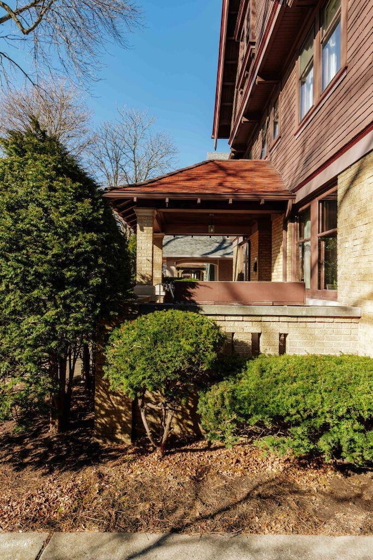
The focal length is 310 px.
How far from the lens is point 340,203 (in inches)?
202

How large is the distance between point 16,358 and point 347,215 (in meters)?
5.15

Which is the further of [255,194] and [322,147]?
[255,194]

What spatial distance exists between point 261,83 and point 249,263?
5699mm

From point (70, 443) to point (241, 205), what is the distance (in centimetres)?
617

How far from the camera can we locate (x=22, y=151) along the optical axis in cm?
404

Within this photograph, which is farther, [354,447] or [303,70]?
[303,70]

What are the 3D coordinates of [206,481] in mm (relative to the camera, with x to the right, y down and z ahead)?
(234, 2340, 3576)

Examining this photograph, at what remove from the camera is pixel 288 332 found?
14.7 feet

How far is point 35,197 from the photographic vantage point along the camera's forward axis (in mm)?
3721

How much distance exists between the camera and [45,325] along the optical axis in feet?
11.6

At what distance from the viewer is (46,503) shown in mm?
3197

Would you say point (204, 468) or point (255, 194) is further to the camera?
point (255, 194)

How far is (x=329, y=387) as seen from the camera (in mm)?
3311

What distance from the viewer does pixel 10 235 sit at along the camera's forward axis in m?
3.54

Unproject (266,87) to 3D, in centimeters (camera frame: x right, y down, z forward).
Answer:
(240, -576, 920)

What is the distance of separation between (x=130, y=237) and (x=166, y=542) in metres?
11.5

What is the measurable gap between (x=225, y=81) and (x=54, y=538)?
1771 cm

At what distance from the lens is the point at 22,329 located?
11.5 ft

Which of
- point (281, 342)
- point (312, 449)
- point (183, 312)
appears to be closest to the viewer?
point (312, 449)

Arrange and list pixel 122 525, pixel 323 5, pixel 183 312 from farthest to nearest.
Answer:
pixel 323 5, pixel 183 312, pixel 122 525

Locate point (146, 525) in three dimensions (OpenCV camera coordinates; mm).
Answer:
(-374, 2301, 2881)

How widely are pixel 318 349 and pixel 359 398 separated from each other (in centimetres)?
132
